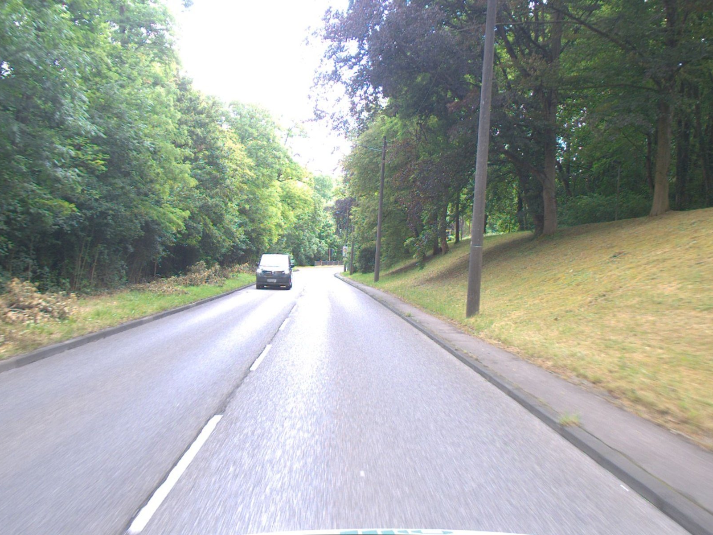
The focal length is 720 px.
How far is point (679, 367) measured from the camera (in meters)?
8.33

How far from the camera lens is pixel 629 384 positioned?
8470 millimetres

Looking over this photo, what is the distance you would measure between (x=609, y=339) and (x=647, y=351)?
1493 millimetres

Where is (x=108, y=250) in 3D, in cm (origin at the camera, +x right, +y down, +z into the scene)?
(-838, -55, 2429)

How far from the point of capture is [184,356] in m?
11.5

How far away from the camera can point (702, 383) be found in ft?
25.0

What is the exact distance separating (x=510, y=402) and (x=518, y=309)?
10.3 m

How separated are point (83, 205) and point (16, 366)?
42.7 feet

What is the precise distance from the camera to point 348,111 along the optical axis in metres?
33.1

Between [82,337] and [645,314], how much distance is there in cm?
1013

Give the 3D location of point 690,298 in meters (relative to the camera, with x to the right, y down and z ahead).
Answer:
(5.87, 0.52, 12.63)

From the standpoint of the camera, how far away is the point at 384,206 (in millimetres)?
51882

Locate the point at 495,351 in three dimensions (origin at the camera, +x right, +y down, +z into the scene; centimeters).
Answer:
(241, 137, 1242)

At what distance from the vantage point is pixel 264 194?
2435 inches

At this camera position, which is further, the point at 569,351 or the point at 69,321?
the point at 69,321

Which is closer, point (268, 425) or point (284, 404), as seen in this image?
point (268, 425)

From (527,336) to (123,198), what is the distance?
14.9 metres

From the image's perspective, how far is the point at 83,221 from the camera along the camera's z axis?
2106 cm

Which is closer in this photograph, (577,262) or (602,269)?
(602,269)

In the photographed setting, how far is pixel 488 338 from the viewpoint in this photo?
14583mm

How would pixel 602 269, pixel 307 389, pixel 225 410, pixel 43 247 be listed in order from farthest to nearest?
1. pixel 43 247
2. pixel 602 269
3. pixel 307 389
4. pixel 225 410

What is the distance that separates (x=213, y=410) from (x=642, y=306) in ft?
30.3

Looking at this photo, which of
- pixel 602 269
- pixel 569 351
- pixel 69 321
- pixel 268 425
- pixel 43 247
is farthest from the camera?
pixel 43 247
